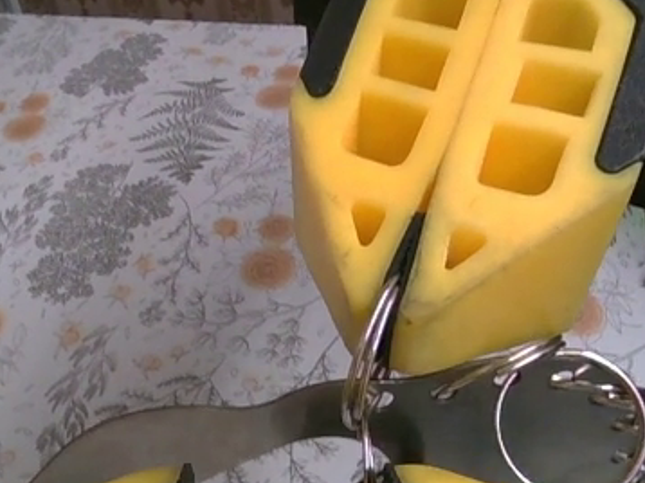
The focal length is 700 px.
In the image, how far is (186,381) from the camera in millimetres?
432

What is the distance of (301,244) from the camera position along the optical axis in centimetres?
11.5

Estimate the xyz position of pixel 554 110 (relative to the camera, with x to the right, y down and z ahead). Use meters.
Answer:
(0.034, -0.019, 0.106)

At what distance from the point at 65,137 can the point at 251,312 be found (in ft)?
0.926

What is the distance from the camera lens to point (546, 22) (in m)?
0.110

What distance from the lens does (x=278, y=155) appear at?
0.590 metres

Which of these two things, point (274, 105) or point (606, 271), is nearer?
point (606, 271)

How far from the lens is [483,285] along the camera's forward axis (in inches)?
3.69

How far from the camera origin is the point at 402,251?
0.312 feet

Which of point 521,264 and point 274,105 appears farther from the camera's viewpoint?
point 274,105

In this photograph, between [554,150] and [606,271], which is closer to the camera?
[554,150]

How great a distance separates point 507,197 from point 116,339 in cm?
40.2

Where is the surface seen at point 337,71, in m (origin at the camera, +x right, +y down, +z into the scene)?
(0.002, -0.026, 0.106)

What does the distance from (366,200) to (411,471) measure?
3.6 cm

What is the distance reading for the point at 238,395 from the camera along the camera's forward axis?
1.390 ft

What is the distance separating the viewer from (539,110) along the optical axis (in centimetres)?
10.0

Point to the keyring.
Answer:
(370, 348)

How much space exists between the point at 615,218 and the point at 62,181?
0.550m
